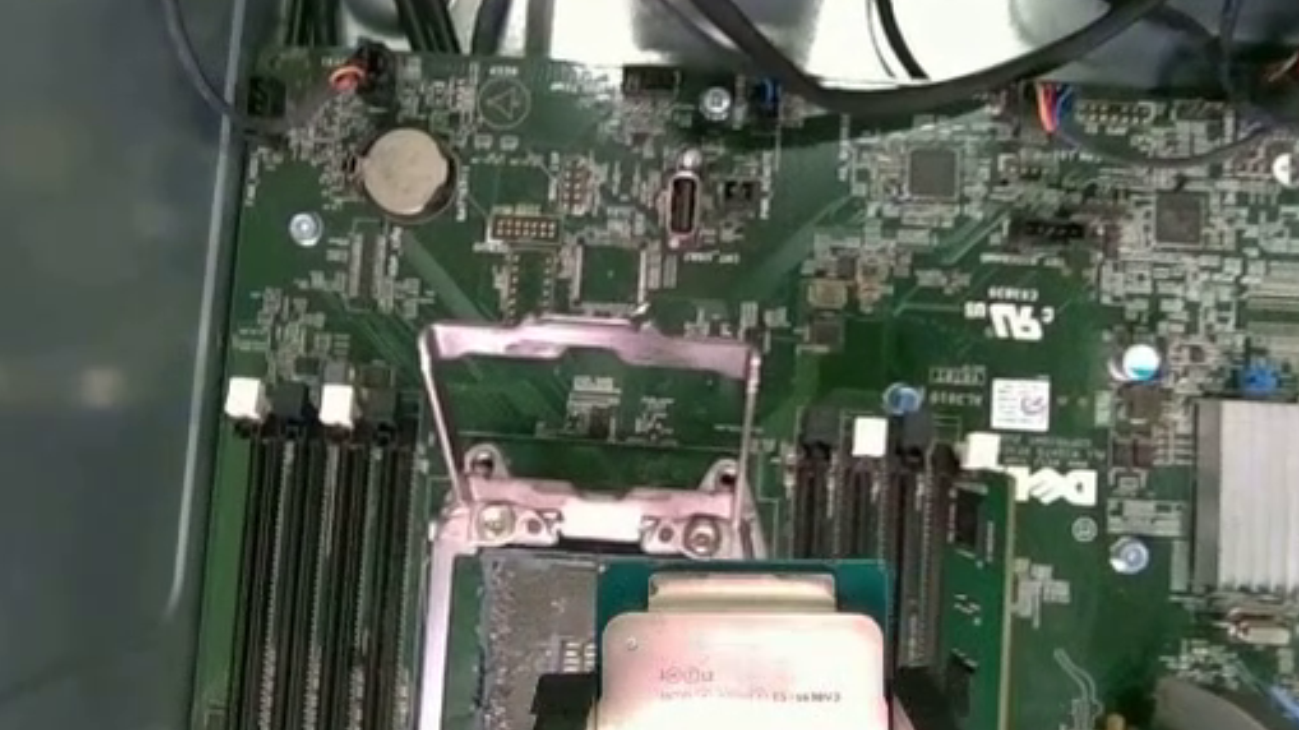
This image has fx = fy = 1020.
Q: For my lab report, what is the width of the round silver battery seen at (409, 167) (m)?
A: Something like 0.023 meters.
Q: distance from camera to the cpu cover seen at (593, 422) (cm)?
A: 23.4 centimeters, roughly.
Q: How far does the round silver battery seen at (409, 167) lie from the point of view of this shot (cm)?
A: Its depth is about 23.3 centimeters.
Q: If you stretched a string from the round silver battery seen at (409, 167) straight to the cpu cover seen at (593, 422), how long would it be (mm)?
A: roughly 72 millimeters
